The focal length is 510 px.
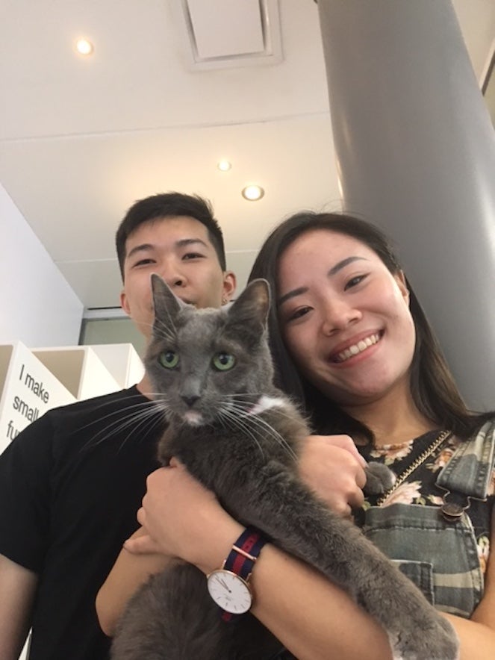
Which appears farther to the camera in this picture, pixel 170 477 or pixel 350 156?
pixel 350 156

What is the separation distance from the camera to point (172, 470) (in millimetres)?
926

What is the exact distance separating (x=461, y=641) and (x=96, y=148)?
9.58ft

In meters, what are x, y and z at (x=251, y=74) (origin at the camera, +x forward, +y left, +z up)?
(2.53, -0.02, 1.27)

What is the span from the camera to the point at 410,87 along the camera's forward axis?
1456 mm

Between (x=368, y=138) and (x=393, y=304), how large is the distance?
68cm

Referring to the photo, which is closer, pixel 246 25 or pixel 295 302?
pixel 295 302

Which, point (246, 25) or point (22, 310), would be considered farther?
point (22, 310)

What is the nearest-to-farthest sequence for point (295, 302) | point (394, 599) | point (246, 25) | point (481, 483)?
1. point (394, 599)
2. point (481, 483)
3. point (295, 302)
4. point (246, 25)

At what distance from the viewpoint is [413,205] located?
4.55 ft

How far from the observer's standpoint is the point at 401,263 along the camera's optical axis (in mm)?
1344

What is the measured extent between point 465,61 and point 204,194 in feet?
6.57

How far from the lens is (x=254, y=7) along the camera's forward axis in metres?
2.19

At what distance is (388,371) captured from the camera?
3.43ft

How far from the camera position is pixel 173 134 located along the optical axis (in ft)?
9.37

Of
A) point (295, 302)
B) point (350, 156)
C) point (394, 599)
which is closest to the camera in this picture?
point (394, 599)

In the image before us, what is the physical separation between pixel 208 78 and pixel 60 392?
170 centimetres

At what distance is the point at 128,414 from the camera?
1.28 meters

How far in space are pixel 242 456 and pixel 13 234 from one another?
299 cm

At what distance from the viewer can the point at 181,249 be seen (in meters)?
1.42

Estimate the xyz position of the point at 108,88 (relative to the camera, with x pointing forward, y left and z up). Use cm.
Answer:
(257, 70, 122)

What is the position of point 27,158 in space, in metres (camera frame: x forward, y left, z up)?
(2.98, 1.29, 1.00)

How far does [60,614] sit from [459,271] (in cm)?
123
